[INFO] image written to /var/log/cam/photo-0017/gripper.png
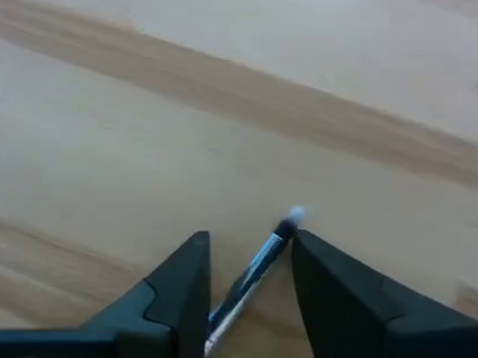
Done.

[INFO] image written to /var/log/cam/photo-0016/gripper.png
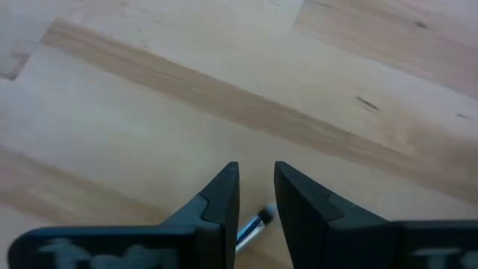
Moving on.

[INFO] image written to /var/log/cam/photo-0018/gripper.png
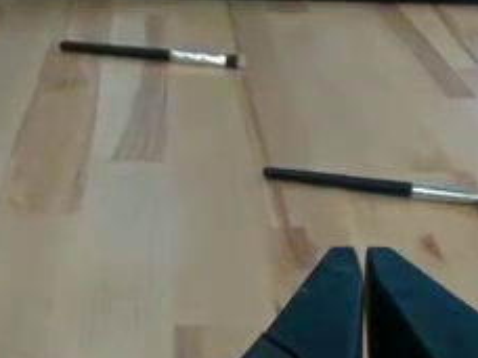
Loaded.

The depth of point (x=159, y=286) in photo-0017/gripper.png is 7.0 cm.
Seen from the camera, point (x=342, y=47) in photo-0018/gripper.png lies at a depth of 54.4 cm.
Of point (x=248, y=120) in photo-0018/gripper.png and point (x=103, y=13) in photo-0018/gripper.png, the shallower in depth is point (x=248, y=120) in photo-0018/gripper.png.
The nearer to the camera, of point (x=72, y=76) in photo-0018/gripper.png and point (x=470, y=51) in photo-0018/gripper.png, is point (x=72, y=76) in photo-0018/gripper.png.
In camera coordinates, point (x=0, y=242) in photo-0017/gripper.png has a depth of 11.2 cm.
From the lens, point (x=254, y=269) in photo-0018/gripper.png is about 31.7 cm away.
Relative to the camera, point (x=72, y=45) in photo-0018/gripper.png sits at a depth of 51.3 cm.
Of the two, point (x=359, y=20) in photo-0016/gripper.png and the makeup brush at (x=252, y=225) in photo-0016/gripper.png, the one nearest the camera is the makeup brush at (x=252, y=225) in photo-0016/gripper.png.
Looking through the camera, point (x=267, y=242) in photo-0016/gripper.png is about 11.4 cm away.
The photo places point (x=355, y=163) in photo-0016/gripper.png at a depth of 12.0 cm.
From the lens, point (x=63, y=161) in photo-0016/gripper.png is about 12.2 cm away.
